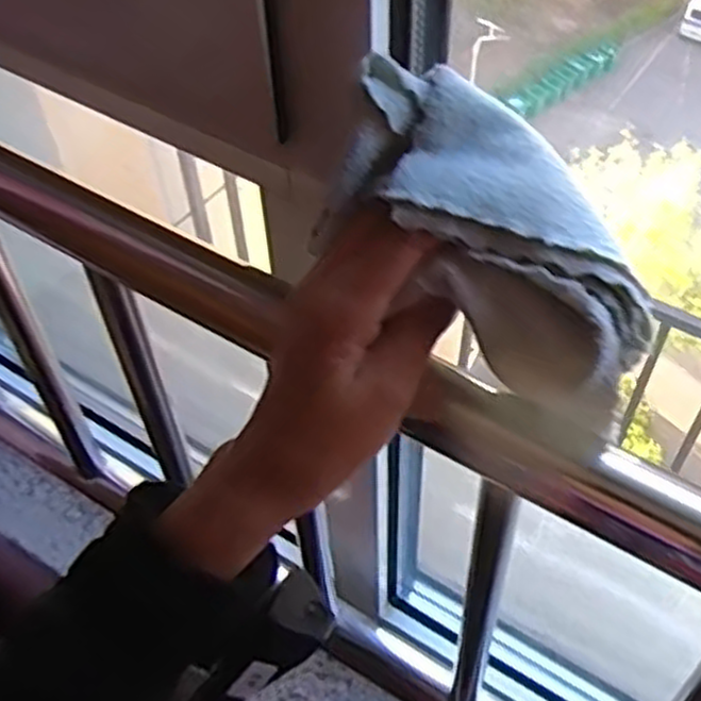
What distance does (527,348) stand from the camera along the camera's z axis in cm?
29.3

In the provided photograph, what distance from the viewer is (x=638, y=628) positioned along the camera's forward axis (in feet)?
2.48

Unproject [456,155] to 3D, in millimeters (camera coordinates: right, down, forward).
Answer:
(41, -74, 297)

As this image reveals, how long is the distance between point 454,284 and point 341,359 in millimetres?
50

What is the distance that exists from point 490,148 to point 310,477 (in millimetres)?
144

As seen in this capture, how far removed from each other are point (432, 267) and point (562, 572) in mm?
561

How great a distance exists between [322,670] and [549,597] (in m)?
0.21

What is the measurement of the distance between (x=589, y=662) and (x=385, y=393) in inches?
22.38

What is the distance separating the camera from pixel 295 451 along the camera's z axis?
31.9 cm

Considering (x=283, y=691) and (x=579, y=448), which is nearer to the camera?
(x=579, y=448)

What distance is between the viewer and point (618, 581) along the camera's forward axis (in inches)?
29.87

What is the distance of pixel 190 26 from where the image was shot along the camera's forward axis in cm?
64.0

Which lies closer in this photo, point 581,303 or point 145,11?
point 581,303

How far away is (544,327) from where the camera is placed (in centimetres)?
28.5

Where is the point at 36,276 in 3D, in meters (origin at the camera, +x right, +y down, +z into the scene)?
(-0.318, -0.083, 0.893)

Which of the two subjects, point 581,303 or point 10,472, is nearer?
point 581,303

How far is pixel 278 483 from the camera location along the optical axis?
0.32 meters

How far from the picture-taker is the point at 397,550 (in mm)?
695

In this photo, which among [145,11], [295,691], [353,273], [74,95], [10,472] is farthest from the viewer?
[10,472]

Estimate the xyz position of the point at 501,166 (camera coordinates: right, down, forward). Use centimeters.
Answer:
(5.7, -7.0, 29.2)

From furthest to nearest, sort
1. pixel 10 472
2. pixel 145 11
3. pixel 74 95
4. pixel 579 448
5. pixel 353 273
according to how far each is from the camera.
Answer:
pixel 10 472
pixel 145 11
pixel 74 95
pixel 579 448
pixel 353 273

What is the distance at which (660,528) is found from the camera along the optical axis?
33.0 centimetres
